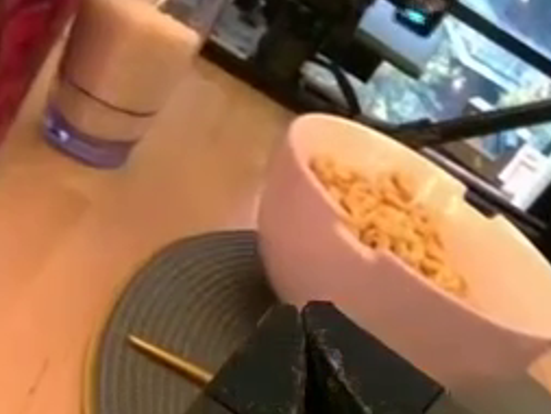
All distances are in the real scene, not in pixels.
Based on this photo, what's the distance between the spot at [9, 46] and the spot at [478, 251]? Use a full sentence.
Taking depth into account, the spot at [9, 46] and the spot at [478, 251] are 31.0 centimetres apart.
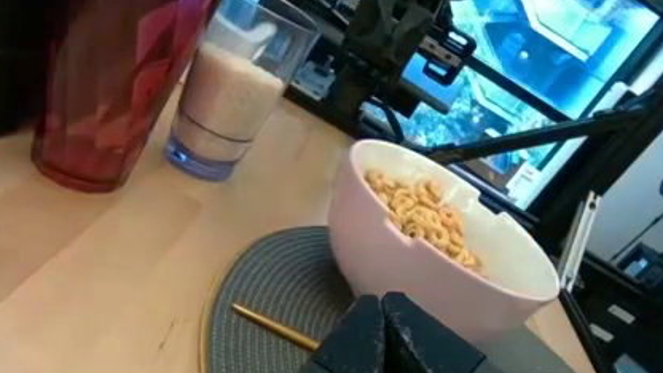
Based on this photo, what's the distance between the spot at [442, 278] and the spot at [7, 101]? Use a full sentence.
Taking depth into account, the spot at [442, 278] and the spot at [7, 101] are 29.9 centimetres apart.
